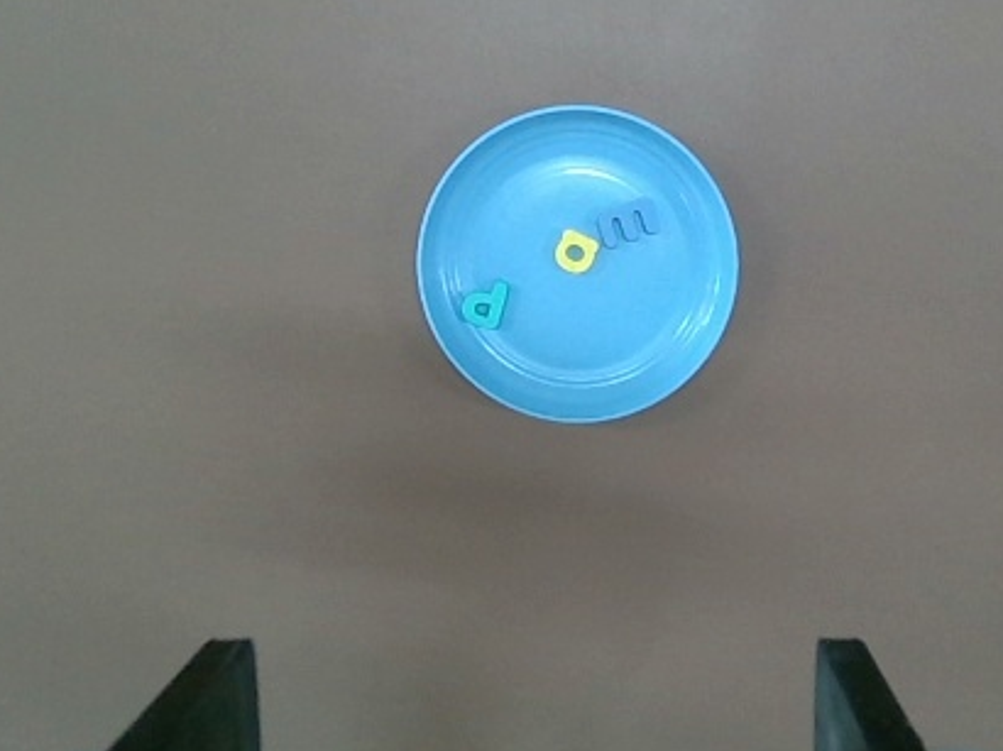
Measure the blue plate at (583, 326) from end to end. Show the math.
Physical size ≈ 19.7 cm
Opposite edges: (465, 151), (690, 375)
Size in pixels = √((690 − 465)² + (375 − 151)²) = 317 px
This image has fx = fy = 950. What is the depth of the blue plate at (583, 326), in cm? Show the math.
Depth = focal length × physical size ÷ size in pixels = 950 × 19.7 ÷ 317 = 59.0 cm
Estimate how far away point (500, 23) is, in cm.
58.4
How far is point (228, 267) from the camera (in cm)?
60.6
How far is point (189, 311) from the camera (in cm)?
61.1
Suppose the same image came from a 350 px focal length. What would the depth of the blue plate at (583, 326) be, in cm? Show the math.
Depth = focal length × physical size ÷ size in pixels = 350 × 19.7 ÷ 317 = 21.8 cm
